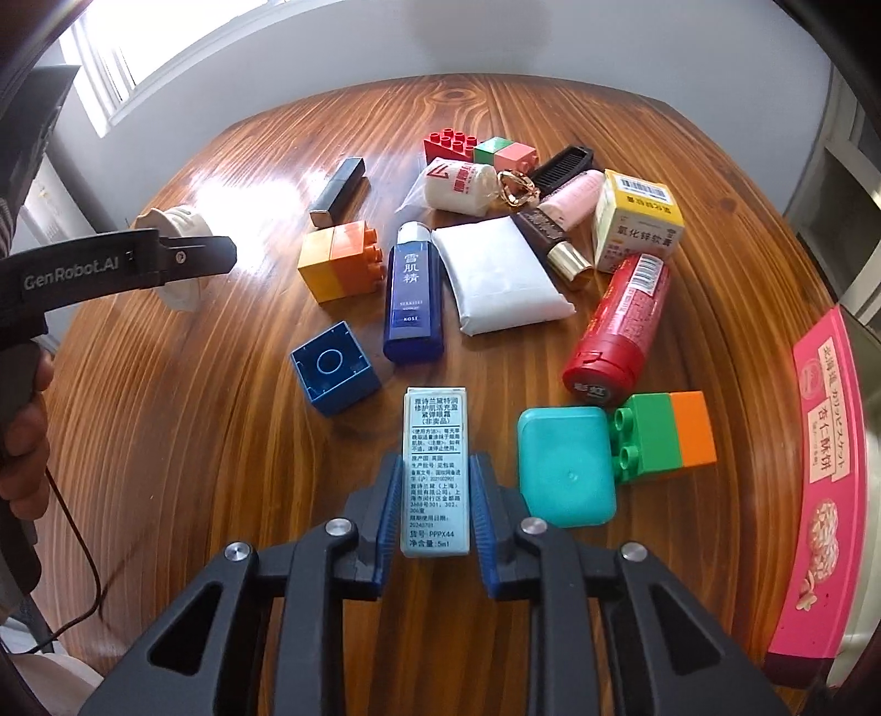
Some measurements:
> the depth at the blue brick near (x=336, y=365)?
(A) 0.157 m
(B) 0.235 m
(A)
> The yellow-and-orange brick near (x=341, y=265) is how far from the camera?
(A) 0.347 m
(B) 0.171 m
(B)
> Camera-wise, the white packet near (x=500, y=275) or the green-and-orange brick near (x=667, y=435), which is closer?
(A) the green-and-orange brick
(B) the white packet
(A)
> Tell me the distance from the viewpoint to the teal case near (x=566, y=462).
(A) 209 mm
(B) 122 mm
(B)
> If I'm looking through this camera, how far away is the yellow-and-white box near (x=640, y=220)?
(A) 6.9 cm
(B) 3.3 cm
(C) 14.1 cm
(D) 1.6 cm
(C)
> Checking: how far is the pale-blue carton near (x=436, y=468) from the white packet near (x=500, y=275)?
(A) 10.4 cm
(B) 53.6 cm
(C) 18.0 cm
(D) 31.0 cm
(A)
